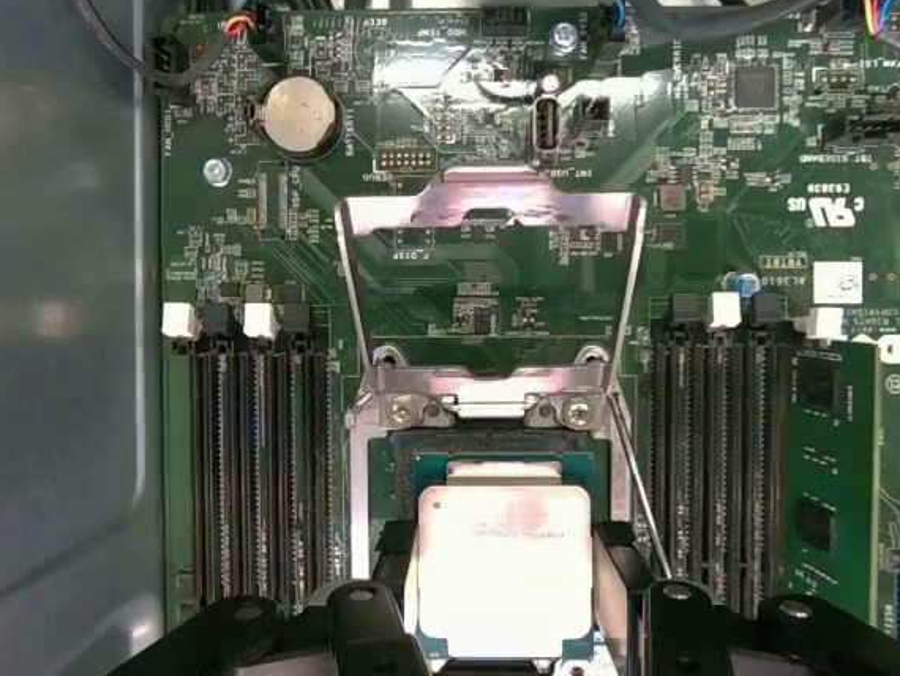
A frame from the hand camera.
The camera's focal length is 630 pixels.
From the viewpoint of this photo, the chip located at (x=755, y=92) is 16.8 centimeters away.
In reality, the chip located at (x=755, y=92) is 1.1 centimeters wide.
